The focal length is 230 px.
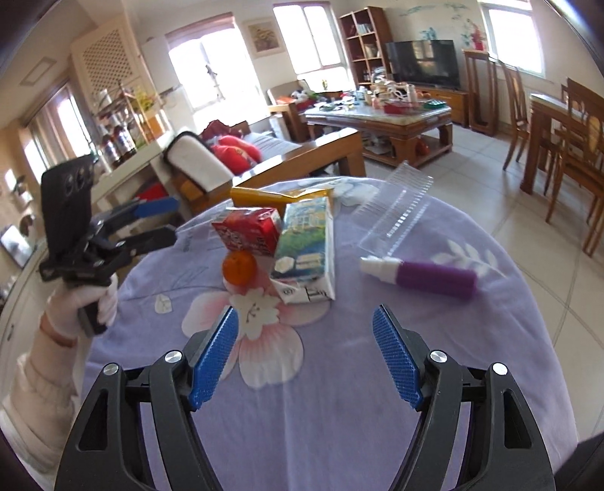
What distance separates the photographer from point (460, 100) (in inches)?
75.91

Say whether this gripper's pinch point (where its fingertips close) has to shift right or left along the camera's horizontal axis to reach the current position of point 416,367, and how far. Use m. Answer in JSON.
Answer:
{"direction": "right", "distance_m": 0.038}

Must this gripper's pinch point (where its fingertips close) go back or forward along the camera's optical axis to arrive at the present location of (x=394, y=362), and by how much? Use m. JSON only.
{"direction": "back", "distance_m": 0.047}

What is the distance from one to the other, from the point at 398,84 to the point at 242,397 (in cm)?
246.6

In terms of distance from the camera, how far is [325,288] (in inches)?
7.54

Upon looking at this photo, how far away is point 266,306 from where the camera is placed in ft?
0.739

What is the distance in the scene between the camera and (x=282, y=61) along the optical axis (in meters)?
2.688

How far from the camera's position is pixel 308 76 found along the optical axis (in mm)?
3025

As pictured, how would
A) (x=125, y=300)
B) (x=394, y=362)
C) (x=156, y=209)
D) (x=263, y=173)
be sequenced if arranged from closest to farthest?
1. (x=394, y=362)
2. (x=156, y=209)
3. (x=125, y=300)
4. (x=263, y=173)

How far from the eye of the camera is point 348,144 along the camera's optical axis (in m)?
1.009

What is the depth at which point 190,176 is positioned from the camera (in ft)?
2.815

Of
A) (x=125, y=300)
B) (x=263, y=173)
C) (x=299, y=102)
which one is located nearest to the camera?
(x=125, y=300)

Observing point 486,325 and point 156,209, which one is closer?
point 486,325

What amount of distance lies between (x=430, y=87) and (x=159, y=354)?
3709 mm

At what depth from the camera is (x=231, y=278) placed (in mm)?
242

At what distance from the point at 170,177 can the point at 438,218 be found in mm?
1073

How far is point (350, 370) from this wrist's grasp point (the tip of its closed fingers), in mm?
67

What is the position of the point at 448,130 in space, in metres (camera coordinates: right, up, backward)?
(1.322, 1.117, -1.613)

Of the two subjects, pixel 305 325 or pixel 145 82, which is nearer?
pixel 305 325

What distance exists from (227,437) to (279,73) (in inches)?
154.97

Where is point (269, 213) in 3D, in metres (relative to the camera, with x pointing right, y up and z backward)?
(-0.037, 0.043, -0.253)

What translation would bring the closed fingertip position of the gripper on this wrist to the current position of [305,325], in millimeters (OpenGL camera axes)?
(1, -26, -69)

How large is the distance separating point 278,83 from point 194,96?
1281 millimetres

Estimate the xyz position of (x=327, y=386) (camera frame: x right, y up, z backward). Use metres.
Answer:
(0.018, -0.098, -0.153)

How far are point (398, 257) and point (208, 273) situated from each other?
23.1 cm

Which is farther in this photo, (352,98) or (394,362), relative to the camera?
(352,98)

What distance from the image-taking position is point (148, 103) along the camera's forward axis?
4.198 feet
